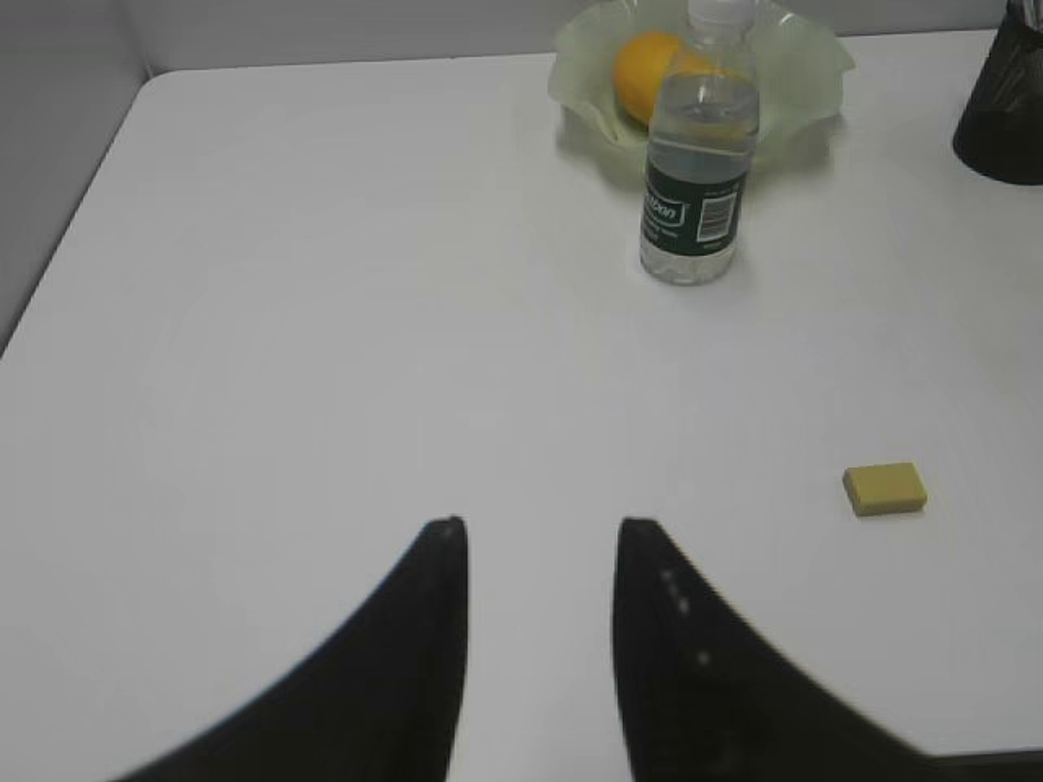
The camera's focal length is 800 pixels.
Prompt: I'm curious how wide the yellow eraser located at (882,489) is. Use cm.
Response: 2.3 centimetres

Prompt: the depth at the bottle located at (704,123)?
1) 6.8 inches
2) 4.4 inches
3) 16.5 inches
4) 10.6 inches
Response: 3)

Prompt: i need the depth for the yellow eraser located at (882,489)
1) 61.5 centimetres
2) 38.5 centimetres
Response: 2)

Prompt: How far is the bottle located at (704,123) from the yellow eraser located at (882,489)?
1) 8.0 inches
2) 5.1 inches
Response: 1)

